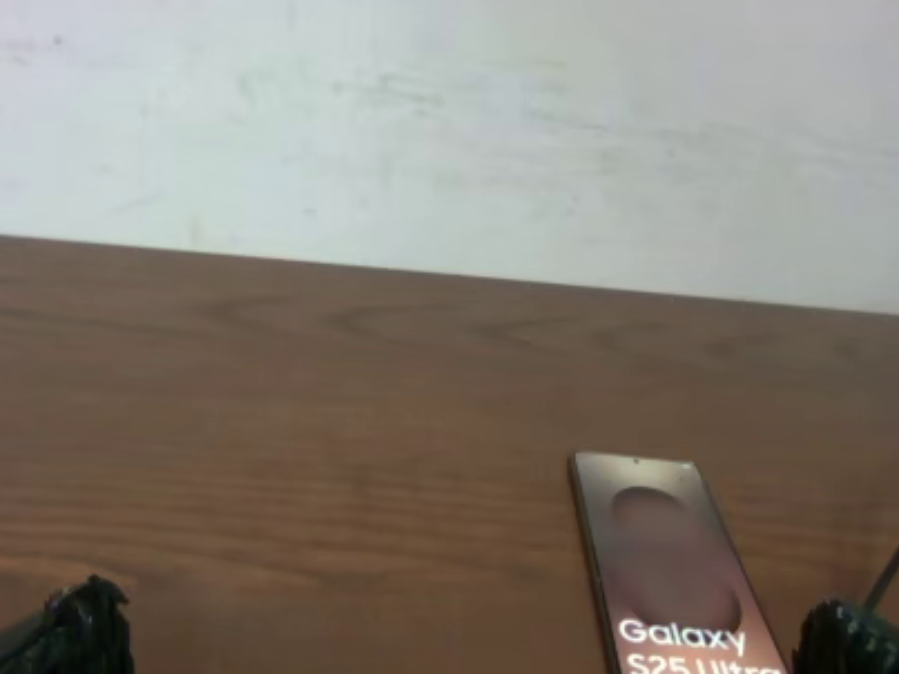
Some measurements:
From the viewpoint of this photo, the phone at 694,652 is 12.0 in away.
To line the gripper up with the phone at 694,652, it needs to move 3.8 in to the right.
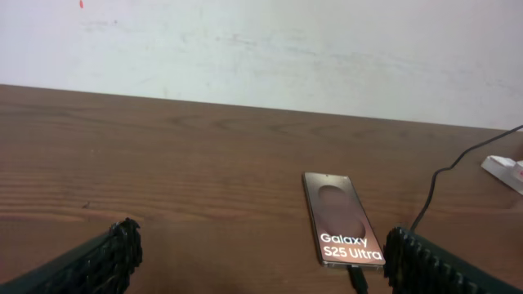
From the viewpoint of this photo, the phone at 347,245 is 12.0 in away.
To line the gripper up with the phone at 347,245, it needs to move 3.8 in to the right.
